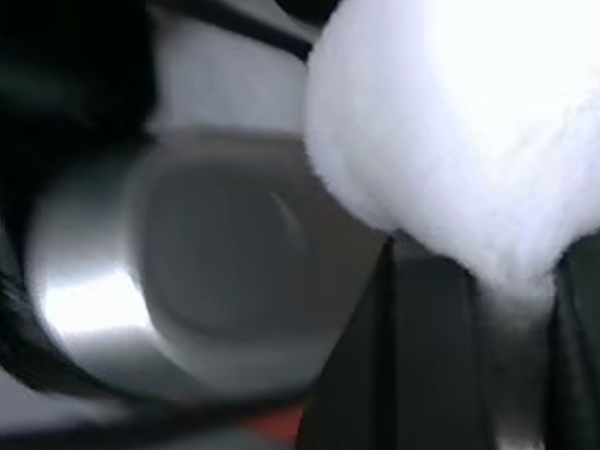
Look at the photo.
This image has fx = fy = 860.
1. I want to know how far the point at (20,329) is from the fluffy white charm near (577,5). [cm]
approx. 23.4 cm
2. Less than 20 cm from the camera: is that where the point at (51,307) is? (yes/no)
no
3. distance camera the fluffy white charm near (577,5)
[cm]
approx. 7.2 cm
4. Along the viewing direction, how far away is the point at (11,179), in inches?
approx. 10.2 in
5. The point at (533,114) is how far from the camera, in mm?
approx. 70 mm
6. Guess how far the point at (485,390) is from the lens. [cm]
approx. 6.4 cm
